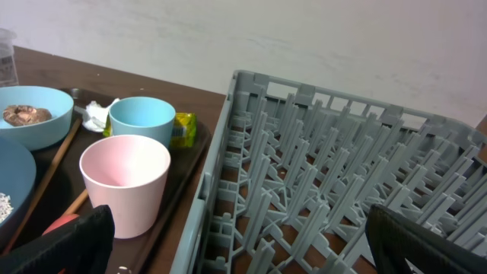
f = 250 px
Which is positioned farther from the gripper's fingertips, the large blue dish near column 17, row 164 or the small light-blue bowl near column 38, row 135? small light-blue bowl
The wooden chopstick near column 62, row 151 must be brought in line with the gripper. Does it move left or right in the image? right
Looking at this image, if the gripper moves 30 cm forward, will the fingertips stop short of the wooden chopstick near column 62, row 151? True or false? False
